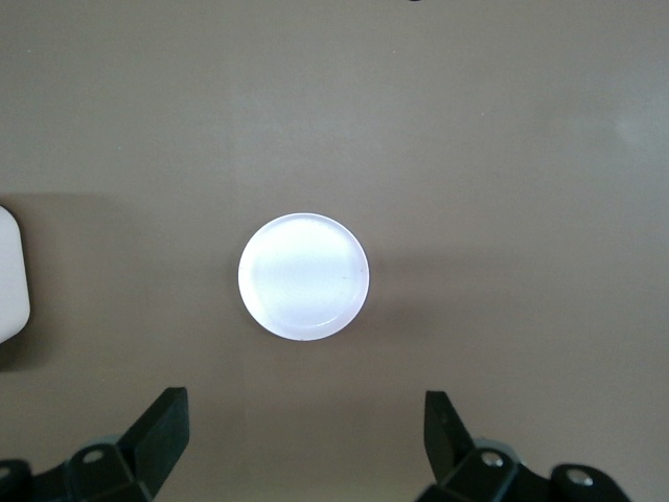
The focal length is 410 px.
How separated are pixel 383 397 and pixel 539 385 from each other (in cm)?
24.8

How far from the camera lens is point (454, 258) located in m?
0.595

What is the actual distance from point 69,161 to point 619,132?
2.550 ft

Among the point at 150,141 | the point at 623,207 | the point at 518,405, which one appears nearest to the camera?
the point at 150,141

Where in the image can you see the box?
[9, 274]

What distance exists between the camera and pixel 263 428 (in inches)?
24.59

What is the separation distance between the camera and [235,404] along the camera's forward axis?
0.618 m

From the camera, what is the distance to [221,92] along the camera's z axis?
549 mm

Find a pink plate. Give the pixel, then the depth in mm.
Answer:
(303, 276), 590 mm

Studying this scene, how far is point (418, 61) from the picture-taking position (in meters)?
0.551

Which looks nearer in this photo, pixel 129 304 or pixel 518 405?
pixel 129 304

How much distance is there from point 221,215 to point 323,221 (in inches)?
5.75

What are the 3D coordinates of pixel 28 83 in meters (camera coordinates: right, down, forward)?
(-0.413, -0.228, 0.537)

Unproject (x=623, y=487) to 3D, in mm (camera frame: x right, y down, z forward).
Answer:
(470, 386, 660)

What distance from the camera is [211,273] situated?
1.924 ft

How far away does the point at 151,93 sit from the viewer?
545mm

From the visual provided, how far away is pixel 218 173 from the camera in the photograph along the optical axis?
565 mm

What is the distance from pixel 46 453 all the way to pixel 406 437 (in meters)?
0.557

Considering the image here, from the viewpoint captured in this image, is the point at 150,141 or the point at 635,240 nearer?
the point at 150,141
